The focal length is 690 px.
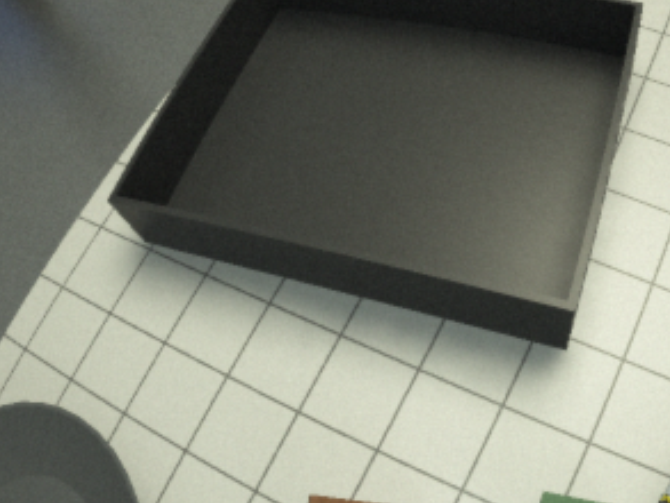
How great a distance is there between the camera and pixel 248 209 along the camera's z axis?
17.18 inches

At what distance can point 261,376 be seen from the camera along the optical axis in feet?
1.255

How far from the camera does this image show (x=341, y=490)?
0.341m

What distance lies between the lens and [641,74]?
1.390 feet

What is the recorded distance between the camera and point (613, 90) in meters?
0.418

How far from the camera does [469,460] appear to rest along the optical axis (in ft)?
1.092

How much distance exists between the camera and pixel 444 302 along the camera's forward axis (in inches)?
13.90

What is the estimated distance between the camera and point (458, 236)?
1.286 ft
